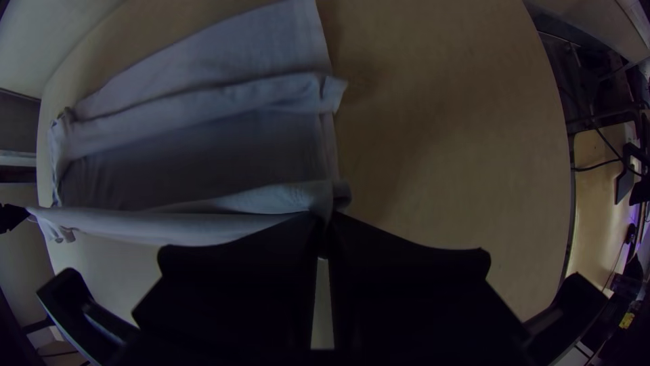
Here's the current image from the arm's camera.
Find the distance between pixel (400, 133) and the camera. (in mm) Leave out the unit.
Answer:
185
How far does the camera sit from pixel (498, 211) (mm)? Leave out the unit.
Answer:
173
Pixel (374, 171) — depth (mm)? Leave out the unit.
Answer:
185
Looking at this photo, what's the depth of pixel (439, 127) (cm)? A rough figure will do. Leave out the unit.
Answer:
18
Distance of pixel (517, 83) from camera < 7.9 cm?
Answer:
no
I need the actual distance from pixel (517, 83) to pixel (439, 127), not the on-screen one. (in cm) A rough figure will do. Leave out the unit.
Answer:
12
